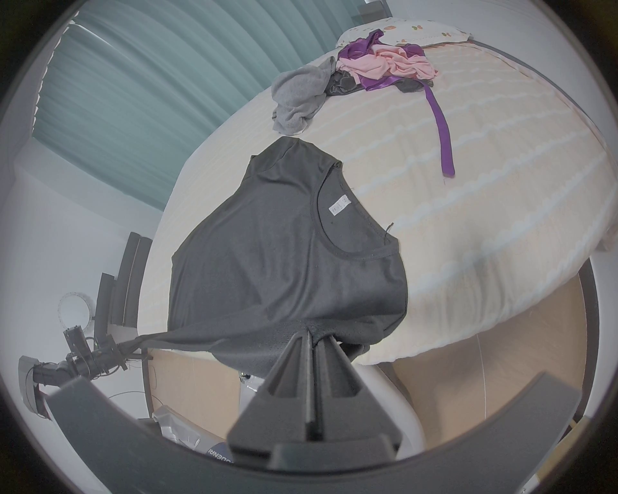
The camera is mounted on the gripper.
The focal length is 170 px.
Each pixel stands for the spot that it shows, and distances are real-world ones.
- the spot at pixel (167, 328) to the spot at pixel (291, 185) dist: 0.552 m.
- estimated 3D distance, the spot at pixel (291, 241) to the spot at pixel (235, 272): 0.134 m.
- deeper object, the spot at pixel (167, 328) vs the spot at pixel (369, 105): The spot at pixel (167, 328).
- closest to lens, the spot at pixel (291, 241) or the spot at pixel (211, 112): The spot at pixel (291, 241).
- the spot at pixel (235, 272) z-depth: 0.302 m.
